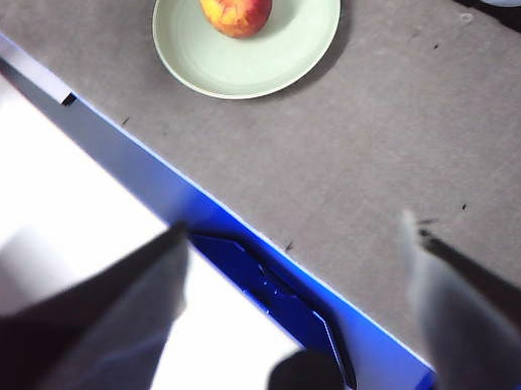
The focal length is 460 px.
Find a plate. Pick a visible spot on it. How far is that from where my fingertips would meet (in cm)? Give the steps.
Where the fingertips would meet: at (298, 233), depth ≈ 13.4 cm
Plate: at (222, 66), depth ≈ 48.4 cm
Forward = object depth - fingertip depth = 48.4 - 13.4 = 35.0 cm
Right of the fingertips ≈ -8.1 cm
Down from the fingertips ≈ -11.0 cm
Distance = √(forward² + right² + down²) = √(35.0² + (-8.1)² + (-11.0)²) = 37.6 cm
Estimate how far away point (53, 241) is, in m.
0.447
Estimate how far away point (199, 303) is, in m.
0.410
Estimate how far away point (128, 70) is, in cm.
50.0
